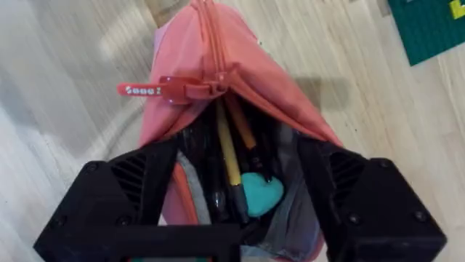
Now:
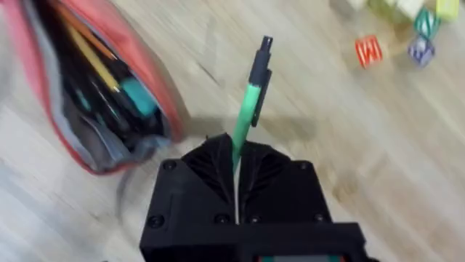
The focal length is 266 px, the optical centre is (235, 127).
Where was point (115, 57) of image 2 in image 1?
[250, 150]
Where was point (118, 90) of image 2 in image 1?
[237, 187]
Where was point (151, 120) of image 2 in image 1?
[256, 224]
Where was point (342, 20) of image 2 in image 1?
out of view
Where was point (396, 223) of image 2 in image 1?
out of view
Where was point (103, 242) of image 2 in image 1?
out of view
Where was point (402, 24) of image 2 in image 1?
out of view
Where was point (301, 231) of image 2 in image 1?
on the gripper
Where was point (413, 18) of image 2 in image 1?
out of view
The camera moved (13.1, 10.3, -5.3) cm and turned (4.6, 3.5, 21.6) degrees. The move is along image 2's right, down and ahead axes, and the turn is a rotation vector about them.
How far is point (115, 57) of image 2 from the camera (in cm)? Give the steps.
In image 1: (250, 150)
Lens distortion: small
With the camera's turn undone = (250, 150) rotated by (-4.6, -3.5, -21.6) degrees = (246, 167)
Parallax in x = 246 - 115 = 131 px
Pixels from centre = 246 - 235 = 11 px
Depth = (focal length · move right - pixels from centre · move ahead) / parallax = (266 · 13.1 - 11 · (-5.3)) / 131 = (3484.6 - (-58.3)) / 131 = 3542.9 / 131 = 27.0 cm
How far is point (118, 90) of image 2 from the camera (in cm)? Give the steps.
In image 1: (237, 187)
Lens distortion: small
With the camera's turn undone = (237, 187) rotated by (-4.6, -3.5, -21.6) degrees = (247, 207)
Parallax in x = 247 - 118 = 129 px
Pixels from centre = 247 - 235 = 12 px
Depth = (focal length · move right - pixels from centre · move ahead) / parallax = (266 · 13.1 - 12 · (-5.3)) / 129 = (3484.6 - (-63.6)) / 129 = 3548.2 / 129 = 27.5 cm
